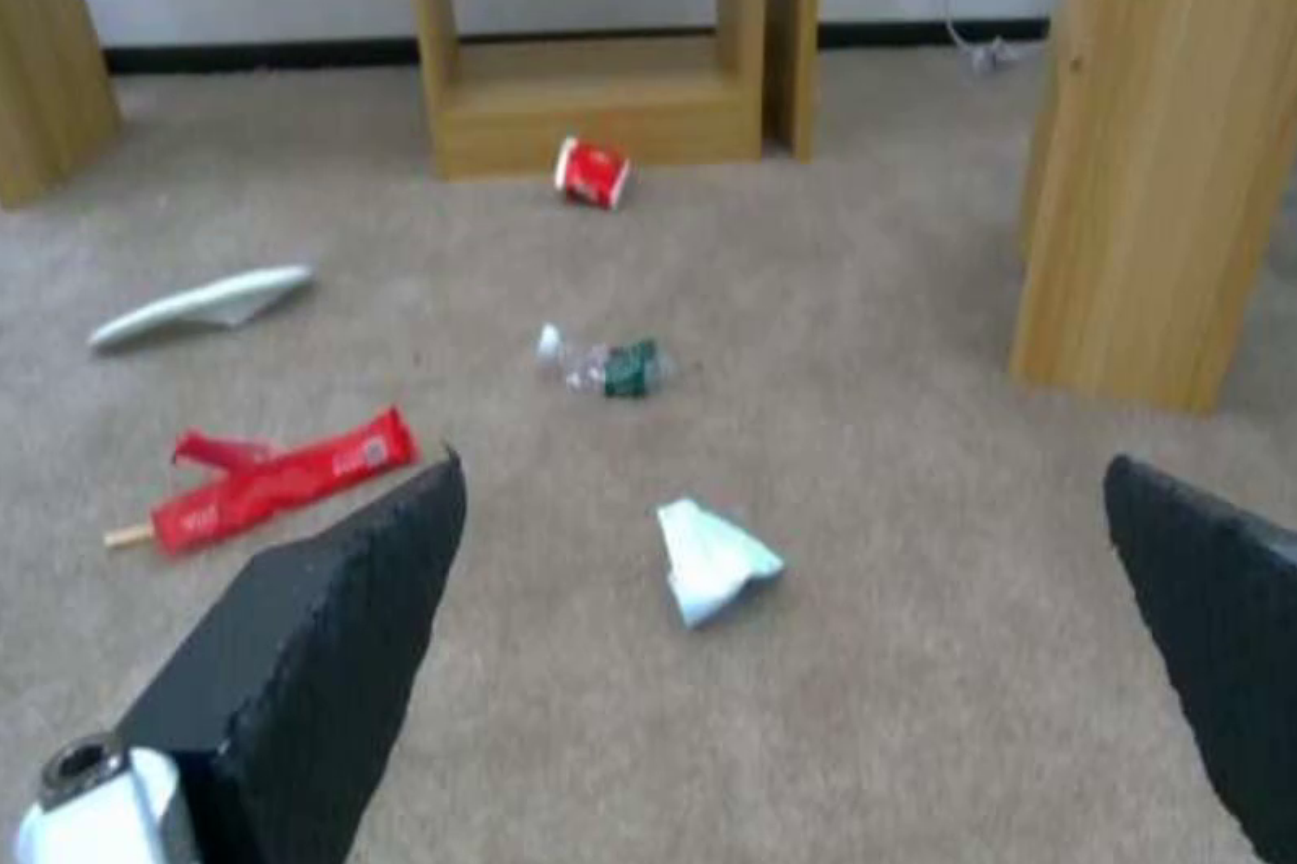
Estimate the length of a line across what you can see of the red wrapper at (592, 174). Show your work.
True span ≈ 11.9 cm
Endpoints: (556, 163), (626, 186)
Apparent span = √((626 - 556)² + (186 - 163)²) = 74 px
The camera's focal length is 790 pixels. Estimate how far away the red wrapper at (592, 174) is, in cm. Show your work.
Depth = focal length × true span / apparent span = 790 × 11.9 / 74 = 127.0 cm
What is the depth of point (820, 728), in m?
0.636
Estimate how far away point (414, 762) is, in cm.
60.5
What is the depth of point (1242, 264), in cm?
84.7
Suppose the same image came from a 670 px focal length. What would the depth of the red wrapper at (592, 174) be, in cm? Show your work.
Depth = focal length × true span / apparent span = 670 × 11.9 / 74 = 107.7 cm
